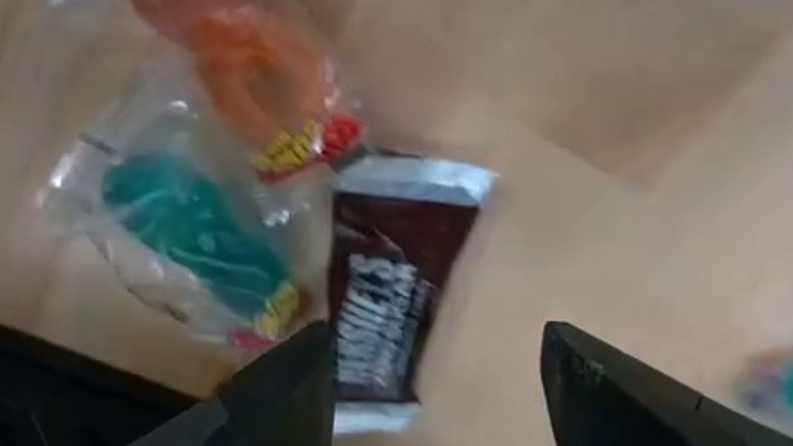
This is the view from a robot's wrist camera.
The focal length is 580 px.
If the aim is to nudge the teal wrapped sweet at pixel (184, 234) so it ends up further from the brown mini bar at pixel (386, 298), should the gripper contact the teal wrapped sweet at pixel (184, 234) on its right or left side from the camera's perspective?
right
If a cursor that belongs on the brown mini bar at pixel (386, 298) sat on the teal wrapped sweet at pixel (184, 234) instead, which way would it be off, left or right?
left
